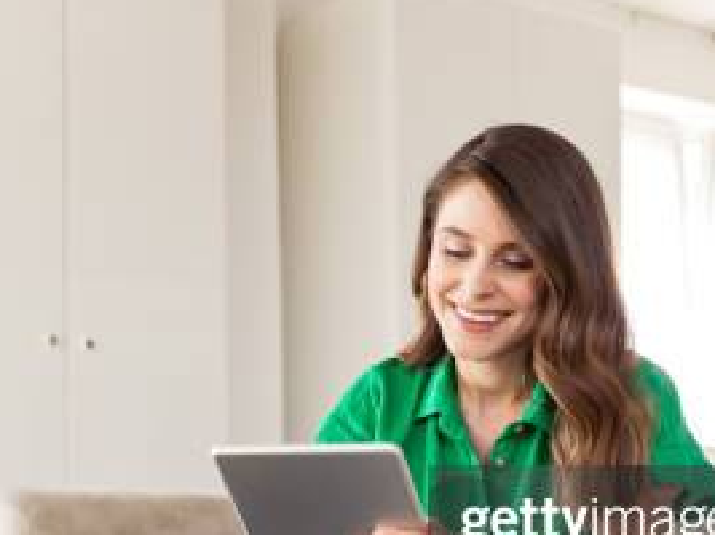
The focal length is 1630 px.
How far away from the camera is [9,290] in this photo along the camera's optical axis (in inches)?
159

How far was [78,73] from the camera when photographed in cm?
426

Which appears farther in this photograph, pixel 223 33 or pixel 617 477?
pixel 223 33

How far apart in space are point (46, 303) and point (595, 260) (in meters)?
2.47

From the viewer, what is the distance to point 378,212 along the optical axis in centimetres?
481

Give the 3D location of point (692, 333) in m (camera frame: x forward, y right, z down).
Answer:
(6.58, 1.33, 0.26)

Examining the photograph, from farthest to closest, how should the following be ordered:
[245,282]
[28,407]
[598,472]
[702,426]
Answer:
[702,426], [245,282], [28,407], [598,472]

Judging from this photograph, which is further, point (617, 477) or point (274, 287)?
point (274, 287)

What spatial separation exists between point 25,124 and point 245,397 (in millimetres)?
1120

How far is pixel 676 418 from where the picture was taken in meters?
1.84

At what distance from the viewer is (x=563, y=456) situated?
1779 mm

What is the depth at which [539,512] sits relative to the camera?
1.81 meters

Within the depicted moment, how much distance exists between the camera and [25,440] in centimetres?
403

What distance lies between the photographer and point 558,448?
70.5 inches

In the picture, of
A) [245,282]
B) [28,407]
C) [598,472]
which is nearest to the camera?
[598,472]

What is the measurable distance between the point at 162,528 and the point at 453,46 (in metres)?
2.63

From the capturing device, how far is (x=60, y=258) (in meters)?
4.15

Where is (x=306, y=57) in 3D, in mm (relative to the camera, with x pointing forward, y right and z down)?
(5100, -159, -648)

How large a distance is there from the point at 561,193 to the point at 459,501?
0.37m

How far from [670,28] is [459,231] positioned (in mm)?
4845

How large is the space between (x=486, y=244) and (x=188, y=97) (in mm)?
2731

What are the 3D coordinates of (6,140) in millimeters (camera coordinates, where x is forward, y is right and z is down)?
(4075, -877, -318)

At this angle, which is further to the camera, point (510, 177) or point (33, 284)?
point (33, 284)
